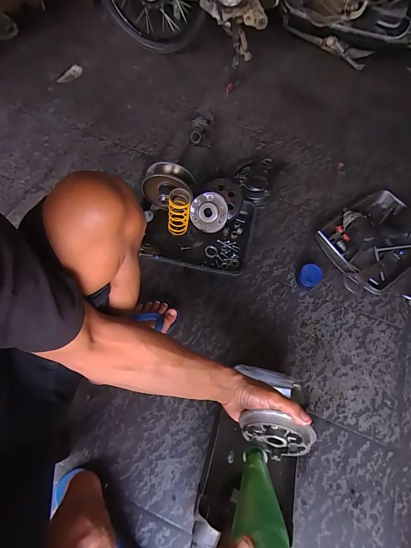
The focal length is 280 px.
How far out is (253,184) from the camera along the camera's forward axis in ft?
2.970

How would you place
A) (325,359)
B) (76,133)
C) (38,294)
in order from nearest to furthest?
(38,294) → (325,359) → (76,133)

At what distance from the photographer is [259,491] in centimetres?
32.3

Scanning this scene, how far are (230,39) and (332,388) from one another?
4.560 feet

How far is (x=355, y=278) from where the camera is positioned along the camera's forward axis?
0.746 meters

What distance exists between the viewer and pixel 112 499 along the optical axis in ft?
1.853

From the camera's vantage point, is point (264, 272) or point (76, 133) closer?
point (264, 272)

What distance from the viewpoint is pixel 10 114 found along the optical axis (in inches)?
41.77

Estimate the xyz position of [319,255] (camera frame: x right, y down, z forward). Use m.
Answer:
(0.338, -0.054, 0.835)

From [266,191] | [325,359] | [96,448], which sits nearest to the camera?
[96,448]

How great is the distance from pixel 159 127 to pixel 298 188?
22.82 inches

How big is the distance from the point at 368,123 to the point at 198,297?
3.175 ft

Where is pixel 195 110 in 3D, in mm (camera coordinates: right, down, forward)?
(-40, -629, 1084)

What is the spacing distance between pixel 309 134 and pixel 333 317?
2.345 feet

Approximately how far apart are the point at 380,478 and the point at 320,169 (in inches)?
35.14

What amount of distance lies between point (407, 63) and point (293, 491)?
164.3 centimetres

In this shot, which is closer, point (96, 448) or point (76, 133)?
point (96, 448)

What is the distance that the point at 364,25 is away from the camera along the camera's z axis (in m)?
1.155

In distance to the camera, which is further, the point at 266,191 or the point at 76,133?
the point at 76,133

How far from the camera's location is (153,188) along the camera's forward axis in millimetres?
814

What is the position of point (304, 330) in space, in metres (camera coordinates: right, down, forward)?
(0.260, 0.147, 0.736)

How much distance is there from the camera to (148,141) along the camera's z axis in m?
1.026

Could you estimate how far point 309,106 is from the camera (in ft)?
3.776
